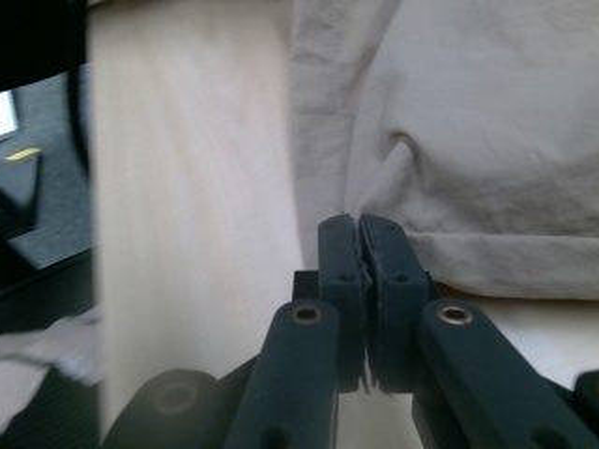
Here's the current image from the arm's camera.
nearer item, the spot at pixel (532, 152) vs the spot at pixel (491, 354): spot at pixel (491, 354)
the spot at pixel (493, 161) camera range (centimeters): 12.9
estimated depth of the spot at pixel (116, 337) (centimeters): 14.5
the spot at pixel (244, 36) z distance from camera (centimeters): 22.7
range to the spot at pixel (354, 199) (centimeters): 14.9
